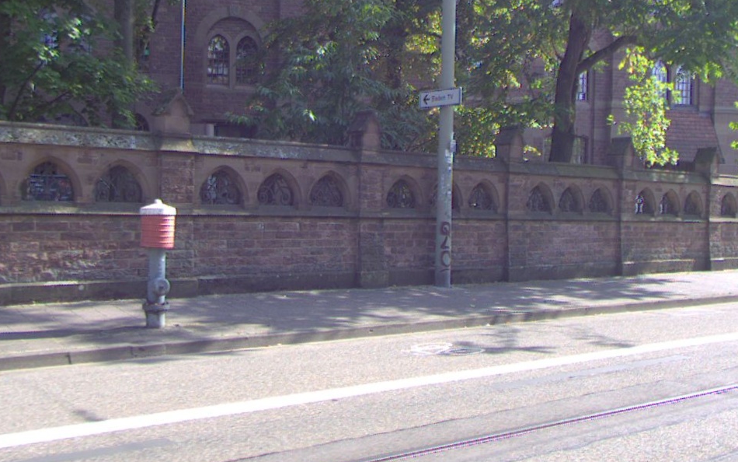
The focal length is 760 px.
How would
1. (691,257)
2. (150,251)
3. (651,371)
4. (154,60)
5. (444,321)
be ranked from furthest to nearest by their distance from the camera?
(154,60) → (691,257) → (444,321) → (150,251) → (651,371)

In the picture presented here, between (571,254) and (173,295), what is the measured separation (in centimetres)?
902

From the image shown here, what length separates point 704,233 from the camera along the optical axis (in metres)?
19.3

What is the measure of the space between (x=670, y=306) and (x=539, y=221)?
11.3 feet

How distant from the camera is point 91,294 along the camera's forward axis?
9.92m

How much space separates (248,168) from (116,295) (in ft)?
8.84

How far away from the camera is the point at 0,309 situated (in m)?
8.71

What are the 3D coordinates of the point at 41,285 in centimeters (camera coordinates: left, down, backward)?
(422, 68, -953)

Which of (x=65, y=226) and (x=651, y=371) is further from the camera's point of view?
(x=65, y=226)

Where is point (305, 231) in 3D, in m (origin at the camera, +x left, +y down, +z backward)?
(1.02, 0.01, -12.12)

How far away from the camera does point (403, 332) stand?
30.7 ft

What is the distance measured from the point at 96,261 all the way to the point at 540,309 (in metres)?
6.44

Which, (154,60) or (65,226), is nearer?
(65,226)

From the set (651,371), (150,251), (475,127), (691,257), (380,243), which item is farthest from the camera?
(475,127)

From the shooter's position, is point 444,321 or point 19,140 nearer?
point 19,140

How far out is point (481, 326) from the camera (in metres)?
9.97

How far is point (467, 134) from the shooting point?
23161 mm

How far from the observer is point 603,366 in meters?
7.61

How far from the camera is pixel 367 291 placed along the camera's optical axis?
39.2ft

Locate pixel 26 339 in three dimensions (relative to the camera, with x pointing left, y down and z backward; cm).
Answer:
(335, 102, -722)

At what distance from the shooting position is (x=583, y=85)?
3565 cm

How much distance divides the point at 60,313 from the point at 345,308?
3630mm

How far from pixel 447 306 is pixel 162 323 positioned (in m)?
4.16
